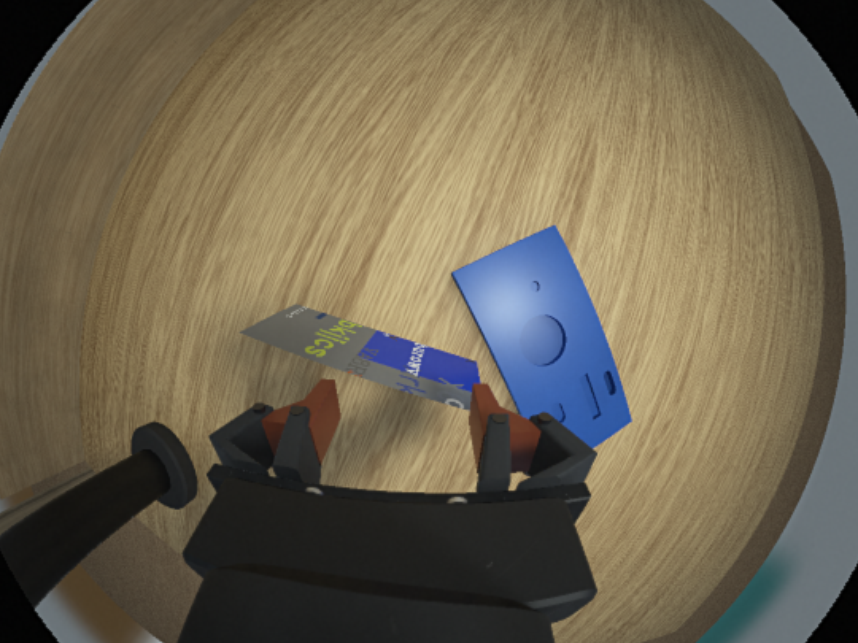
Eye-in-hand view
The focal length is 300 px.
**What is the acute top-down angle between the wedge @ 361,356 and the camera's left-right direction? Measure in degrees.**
18

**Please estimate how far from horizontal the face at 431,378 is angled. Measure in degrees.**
74

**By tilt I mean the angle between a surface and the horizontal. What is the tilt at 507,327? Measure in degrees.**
0

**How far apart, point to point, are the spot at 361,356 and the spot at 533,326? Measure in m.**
0.115

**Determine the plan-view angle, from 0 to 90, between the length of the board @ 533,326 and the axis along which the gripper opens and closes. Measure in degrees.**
62

